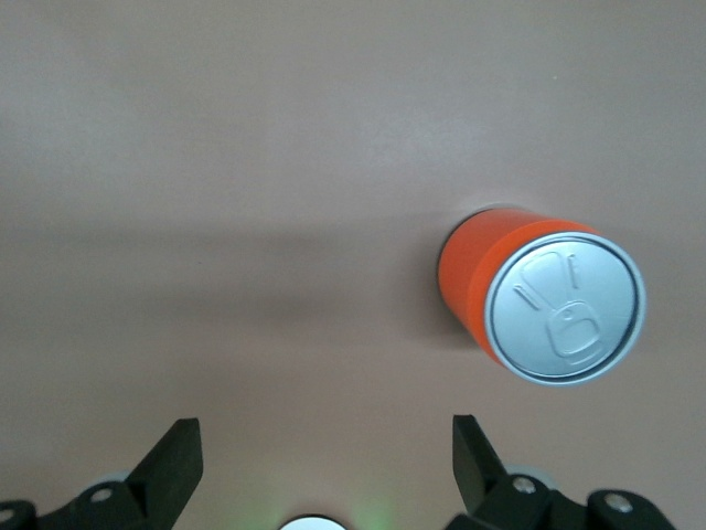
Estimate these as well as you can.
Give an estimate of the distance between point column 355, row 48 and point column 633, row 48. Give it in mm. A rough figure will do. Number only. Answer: 369
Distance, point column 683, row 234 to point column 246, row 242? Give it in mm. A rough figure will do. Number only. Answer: 633
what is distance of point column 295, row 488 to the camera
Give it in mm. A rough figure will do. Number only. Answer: 705
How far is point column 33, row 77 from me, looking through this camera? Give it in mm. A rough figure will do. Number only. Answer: 569
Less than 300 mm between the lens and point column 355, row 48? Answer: no
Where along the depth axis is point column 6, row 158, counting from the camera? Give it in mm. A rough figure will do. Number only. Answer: 592
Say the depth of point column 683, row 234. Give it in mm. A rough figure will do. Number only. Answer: 613
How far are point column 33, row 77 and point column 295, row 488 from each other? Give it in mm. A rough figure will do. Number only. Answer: 718
